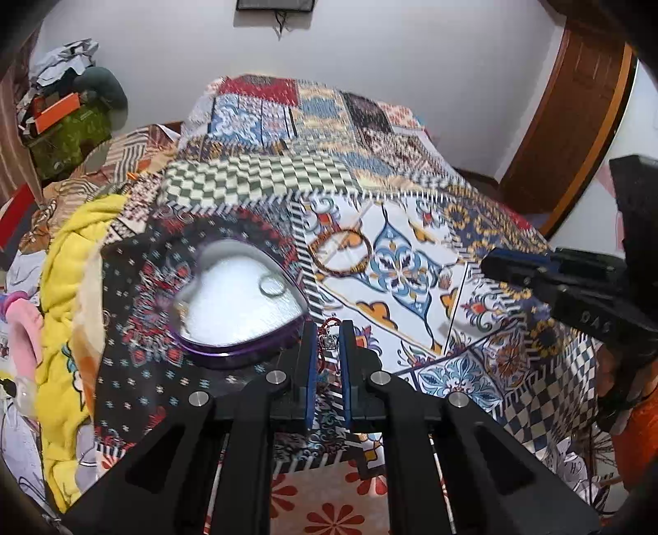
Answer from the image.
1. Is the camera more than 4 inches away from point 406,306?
Yes.
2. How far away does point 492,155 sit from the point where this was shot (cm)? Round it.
179 centimetres.
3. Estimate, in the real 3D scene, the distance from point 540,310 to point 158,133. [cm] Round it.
115 centimetres.
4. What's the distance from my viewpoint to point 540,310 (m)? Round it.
0.20 metres.
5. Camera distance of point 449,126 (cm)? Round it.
154 centimetres.
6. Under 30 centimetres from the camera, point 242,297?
Yes.
